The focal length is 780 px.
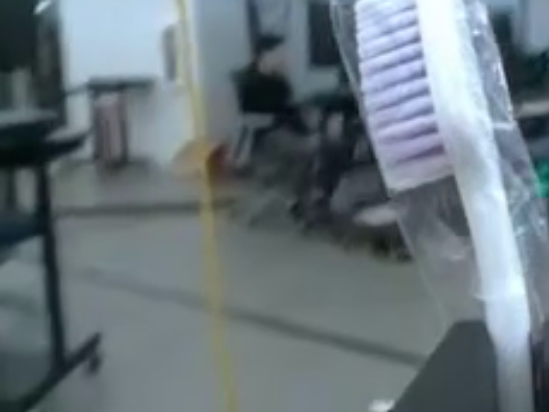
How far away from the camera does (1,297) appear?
3758 mm

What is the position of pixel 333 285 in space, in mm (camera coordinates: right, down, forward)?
(315, 406, 4015)

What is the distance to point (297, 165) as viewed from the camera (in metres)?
5.297

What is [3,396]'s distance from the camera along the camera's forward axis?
266.8 cm

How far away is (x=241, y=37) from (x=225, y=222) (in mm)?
1404

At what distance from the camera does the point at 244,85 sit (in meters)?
5.506

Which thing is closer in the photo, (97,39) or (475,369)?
(475,369)

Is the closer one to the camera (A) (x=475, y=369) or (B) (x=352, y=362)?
(A) (x=475, y=369)

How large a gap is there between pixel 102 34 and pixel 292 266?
259.8cm

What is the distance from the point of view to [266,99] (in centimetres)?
540.8

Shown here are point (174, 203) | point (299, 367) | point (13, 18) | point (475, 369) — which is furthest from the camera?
point (174, 203)

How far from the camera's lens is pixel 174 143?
6.136m

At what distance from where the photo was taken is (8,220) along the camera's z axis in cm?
312.5

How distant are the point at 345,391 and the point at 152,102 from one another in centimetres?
380.0

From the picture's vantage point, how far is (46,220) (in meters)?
2.862

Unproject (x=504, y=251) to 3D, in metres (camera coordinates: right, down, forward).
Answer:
(0.030, 0.006, 0.097)
